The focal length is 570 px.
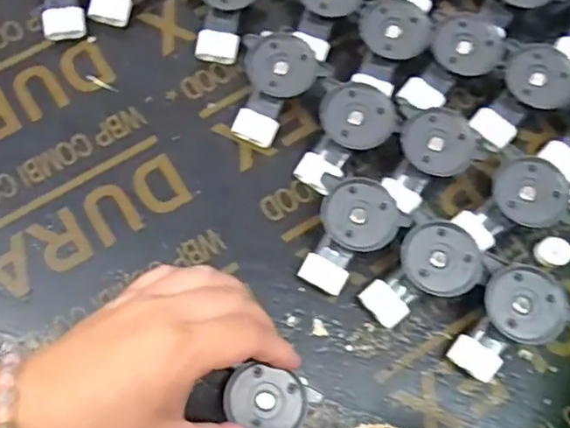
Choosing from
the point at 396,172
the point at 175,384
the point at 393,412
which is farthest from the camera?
the point at 396,172

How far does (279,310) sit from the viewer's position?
346mm

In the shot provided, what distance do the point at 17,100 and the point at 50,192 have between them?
69 millimetres

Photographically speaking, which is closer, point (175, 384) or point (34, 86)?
point (175, 384)

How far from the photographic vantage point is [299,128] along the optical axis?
388 mm

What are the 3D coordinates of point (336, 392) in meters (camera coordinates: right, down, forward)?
(0.029, 0.104, 0.333)

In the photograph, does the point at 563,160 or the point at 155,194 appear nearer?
the point at 155,194

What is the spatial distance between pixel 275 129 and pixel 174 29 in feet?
0.339

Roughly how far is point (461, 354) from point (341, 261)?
0.284 feet

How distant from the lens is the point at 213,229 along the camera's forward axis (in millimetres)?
354

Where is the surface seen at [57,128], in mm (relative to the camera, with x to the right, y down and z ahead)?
(-148, -56, 356)

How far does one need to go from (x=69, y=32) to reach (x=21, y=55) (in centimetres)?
3.6

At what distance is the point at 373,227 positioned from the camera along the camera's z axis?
34.4 centimetres

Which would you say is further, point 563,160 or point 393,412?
point 563,160

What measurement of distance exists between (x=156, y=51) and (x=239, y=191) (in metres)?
0.114

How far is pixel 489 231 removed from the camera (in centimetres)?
36.7

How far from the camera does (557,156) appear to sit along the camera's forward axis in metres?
0.395

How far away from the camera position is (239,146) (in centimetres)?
37.7

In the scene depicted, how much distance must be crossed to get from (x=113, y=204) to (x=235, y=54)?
0.129 meters

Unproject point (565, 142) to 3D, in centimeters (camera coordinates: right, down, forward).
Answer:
(17.3, -4.4, 40.0)

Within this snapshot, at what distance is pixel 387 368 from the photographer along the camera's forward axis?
34.4cm

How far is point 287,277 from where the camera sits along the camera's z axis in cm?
35.3

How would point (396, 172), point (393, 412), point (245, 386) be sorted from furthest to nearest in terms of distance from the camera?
point (396, 172), point (393, 412), point (245, 386)
